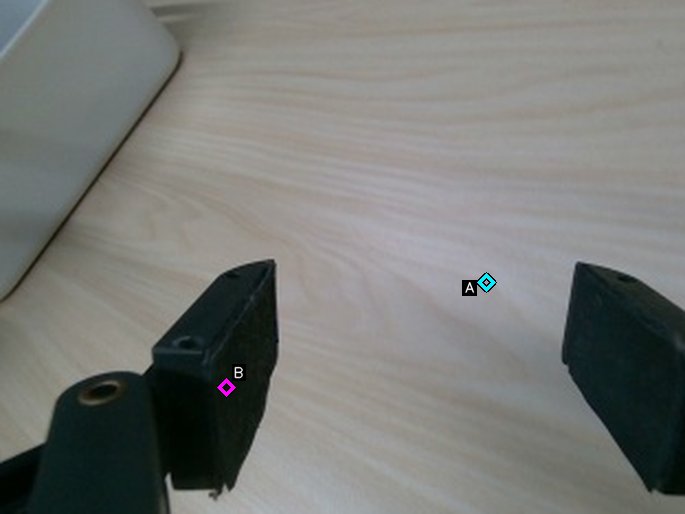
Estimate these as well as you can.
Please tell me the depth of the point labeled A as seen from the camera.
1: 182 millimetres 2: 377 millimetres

1: 182 millimetres

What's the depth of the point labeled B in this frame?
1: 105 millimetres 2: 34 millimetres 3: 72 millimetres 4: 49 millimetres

3: 72 millimetres

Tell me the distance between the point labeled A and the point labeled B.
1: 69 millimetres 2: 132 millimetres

2: 132 millimetres

